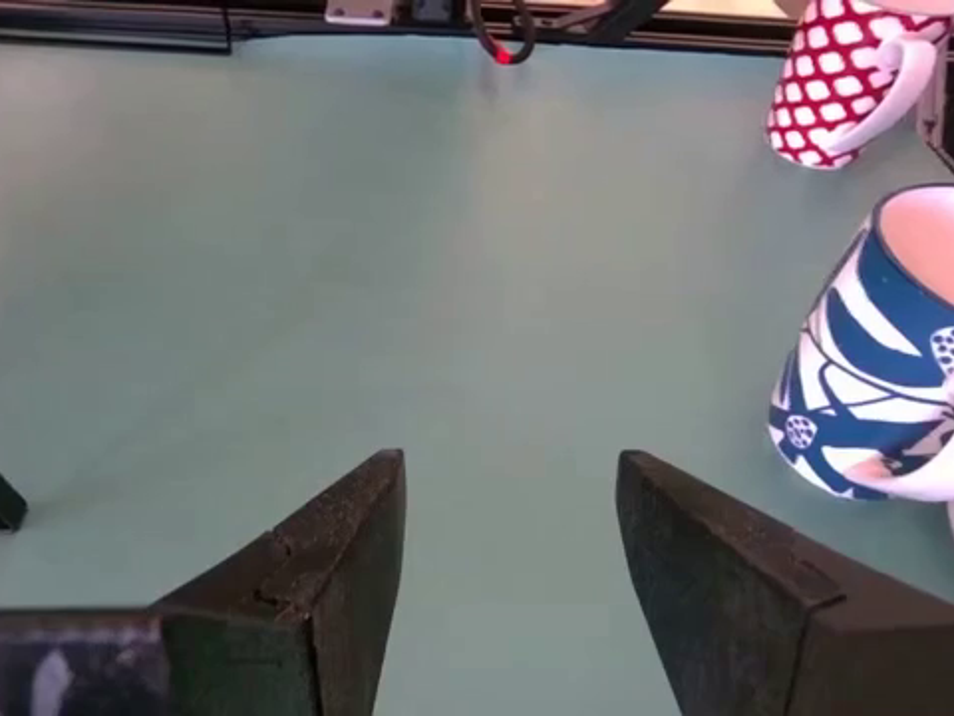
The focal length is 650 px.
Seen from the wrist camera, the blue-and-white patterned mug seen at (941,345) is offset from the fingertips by 140 millimeters to the right.
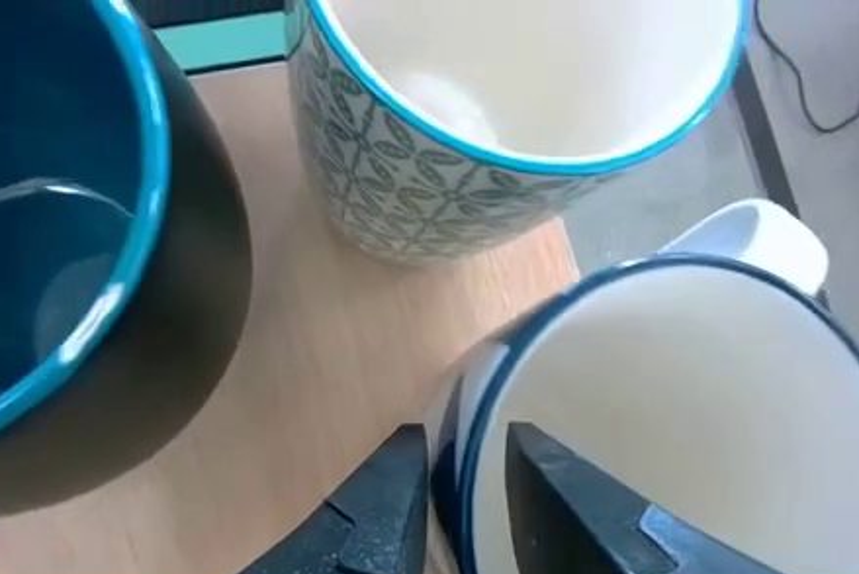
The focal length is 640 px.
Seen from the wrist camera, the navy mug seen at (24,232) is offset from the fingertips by 115 millimeters to the left.
